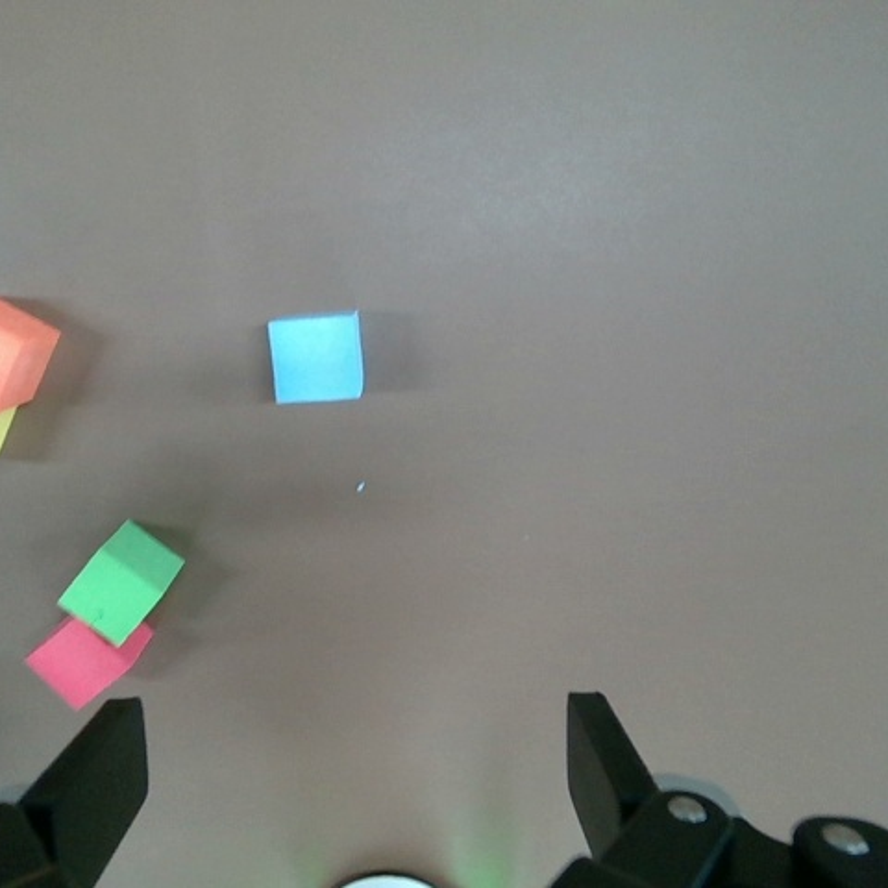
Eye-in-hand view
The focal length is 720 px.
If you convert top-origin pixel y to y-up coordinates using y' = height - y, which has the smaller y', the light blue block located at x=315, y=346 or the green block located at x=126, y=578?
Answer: The green block
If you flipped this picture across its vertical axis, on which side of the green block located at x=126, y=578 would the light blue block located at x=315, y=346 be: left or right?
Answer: Left
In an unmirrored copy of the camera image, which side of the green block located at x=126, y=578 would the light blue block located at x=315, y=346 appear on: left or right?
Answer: Right
